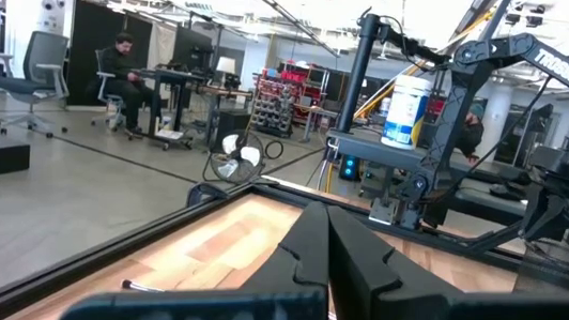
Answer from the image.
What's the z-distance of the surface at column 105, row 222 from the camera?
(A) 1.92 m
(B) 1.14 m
A
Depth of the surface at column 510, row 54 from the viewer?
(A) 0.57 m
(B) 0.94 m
A
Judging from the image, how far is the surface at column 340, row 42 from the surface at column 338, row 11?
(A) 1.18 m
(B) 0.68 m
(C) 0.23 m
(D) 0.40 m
D
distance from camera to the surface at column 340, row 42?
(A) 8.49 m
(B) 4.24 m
B
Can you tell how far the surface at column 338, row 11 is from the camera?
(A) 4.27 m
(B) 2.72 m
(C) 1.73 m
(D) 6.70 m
A
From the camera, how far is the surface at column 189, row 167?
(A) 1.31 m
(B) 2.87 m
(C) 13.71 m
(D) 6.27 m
B
